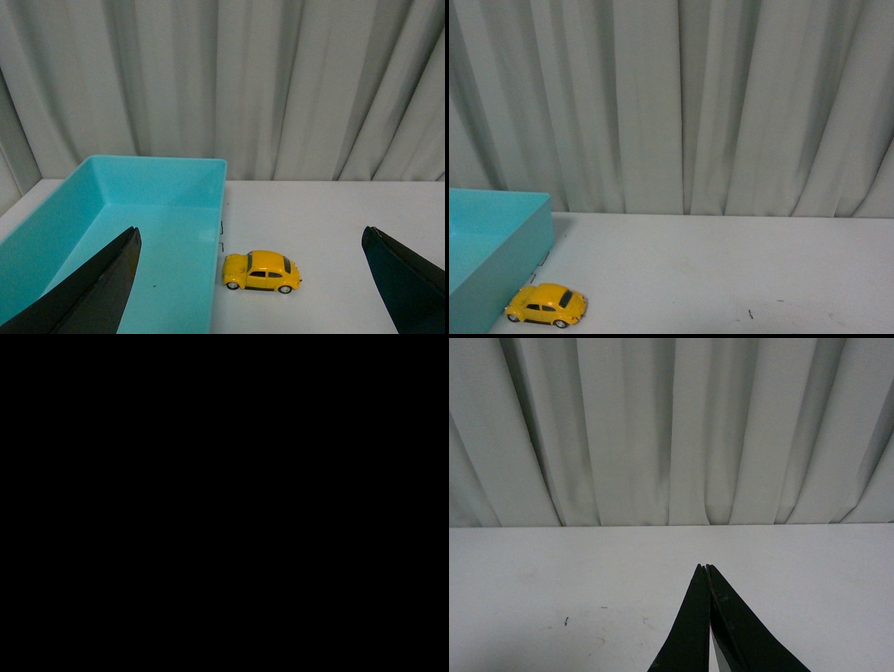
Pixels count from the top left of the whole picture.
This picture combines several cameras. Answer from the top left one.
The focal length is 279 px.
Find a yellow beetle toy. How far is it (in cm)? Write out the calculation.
Position in the image: (262, 270)
Edge pixels: (223, 267), (299, 274)
Span in pixels = sqrt((299 - 223)^2 + (274 - 267)^2) = 76 px
Real span ≈ 10.3 cm
Depth = focal length * real span / span in pixels = 279 * 10.3 / 76 = 37.8 cm
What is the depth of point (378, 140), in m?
0.554
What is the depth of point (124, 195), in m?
0.511
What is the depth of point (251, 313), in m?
0.348
